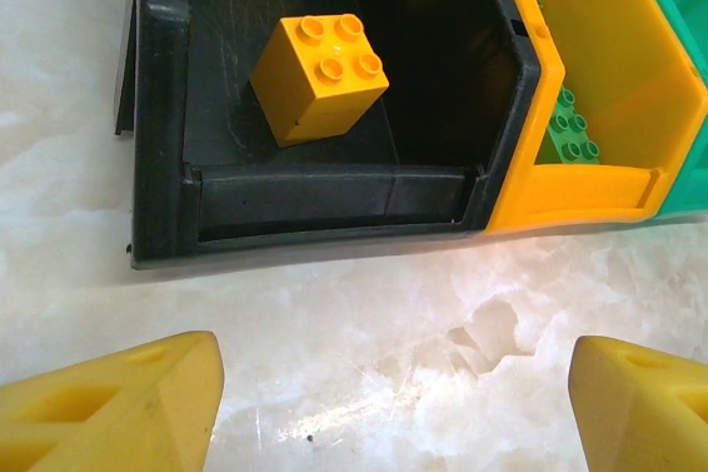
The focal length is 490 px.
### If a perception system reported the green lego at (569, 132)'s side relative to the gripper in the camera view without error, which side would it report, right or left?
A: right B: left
A

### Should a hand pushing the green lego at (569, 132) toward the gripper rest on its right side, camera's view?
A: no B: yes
B

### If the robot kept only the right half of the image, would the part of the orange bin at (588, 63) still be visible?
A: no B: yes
B

